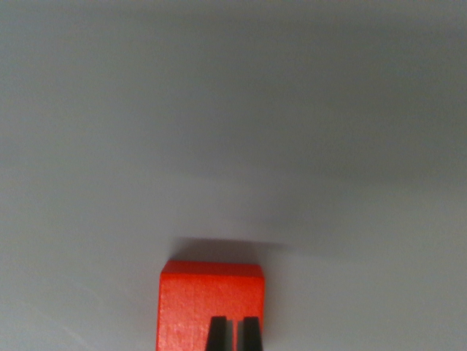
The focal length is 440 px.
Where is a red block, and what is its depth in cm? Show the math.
Pixel: (197, 290)
Opposite edges: (158, 305), (263, 310)
Size in the image = sqrt((263 - 158)^2 + (310 - 305)^2) = 105 px
Real size ≈ 4.4 cm
Distance from the camera = focal length * real size / size in the image = 440 * 4.4 / 105 = 18.4 cm
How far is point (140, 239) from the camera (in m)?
0.206
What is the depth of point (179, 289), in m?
0.189
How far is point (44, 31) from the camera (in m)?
0.198
